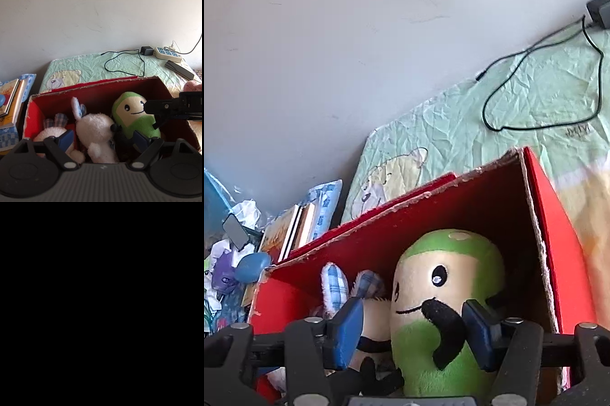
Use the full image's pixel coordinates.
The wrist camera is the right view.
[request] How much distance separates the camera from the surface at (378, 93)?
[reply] 60.9 centimeters
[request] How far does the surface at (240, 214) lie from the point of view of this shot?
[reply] 80.2 centimeters
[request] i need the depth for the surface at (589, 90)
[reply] 34.7 centimeters
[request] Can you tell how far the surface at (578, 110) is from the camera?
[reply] 34.4 centimeters
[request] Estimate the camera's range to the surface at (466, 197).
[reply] 22.2 centimeters
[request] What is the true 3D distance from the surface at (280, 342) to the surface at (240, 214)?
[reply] 82.0 centimeters
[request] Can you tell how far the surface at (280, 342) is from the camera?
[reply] 8.3 centimeters
